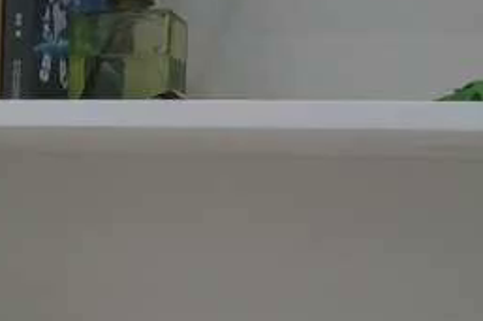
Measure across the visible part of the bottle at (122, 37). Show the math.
True size ≈ 9.5 cm
Edges: (70, 37), (186, 37)
Size in the image = 186 - 70 = 116 px
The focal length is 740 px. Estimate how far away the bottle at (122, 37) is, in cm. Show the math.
Distance = focal length * true size / size in the image = 740 * 9.5 / 116 = 60.6 cm
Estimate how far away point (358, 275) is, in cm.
69.0
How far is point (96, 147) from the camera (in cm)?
65.5
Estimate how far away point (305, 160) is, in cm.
69.6
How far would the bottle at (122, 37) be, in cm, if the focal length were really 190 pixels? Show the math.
Distance = focal length * true size / size in the image = 190 * 9.5 / 116 = 15.6 cm
